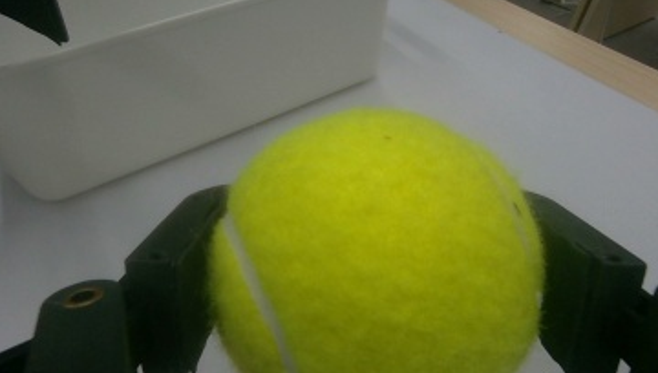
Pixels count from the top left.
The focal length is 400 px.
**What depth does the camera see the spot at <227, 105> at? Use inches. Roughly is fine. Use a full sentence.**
Looking through the camera, the spot at <227, 105> is about 10 in away.

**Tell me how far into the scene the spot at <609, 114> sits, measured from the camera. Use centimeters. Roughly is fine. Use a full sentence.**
Seen from the camera, the spot at <609, 114> lies at a depth of 30 cm.

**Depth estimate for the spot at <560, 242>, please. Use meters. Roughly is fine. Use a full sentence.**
The spot at <560, 242> appears at a camera distance of 0.08 m.

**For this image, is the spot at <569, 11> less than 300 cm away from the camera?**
yes

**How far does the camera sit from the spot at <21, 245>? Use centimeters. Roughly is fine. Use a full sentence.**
The spot at <21, 245> has a depth from the camera of 23 cm.

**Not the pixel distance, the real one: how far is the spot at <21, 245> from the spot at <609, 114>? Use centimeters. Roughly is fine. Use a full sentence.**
The direct distance between the spot at <21, 245> and the spot at <609, 114> works out to 41 cm.

